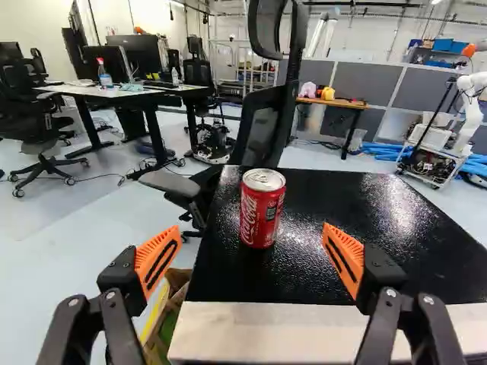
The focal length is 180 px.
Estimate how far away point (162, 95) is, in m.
1.707
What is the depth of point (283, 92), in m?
0.584
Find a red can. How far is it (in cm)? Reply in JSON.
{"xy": [259, 217], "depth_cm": 23.2}
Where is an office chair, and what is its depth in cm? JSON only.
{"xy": [262, 129], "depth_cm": 62.2}
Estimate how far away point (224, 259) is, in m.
0.257
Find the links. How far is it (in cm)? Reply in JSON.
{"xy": [381, 327], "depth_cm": 8.8}
